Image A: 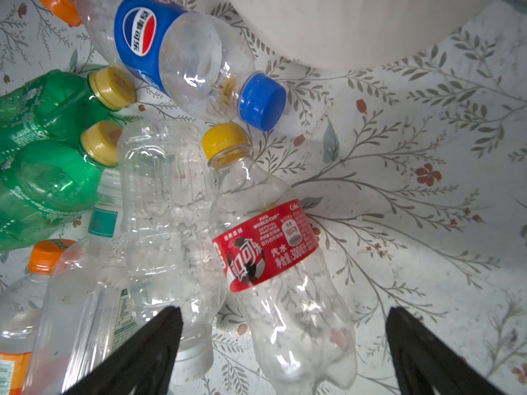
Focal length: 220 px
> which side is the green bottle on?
Left
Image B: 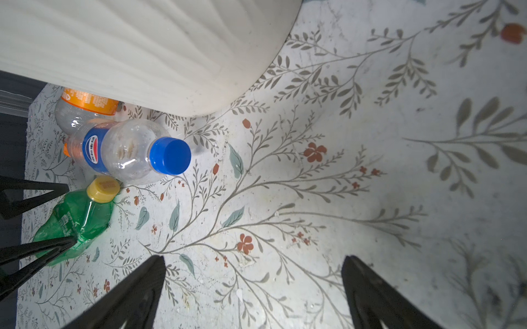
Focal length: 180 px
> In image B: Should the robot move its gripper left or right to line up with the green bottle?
Left
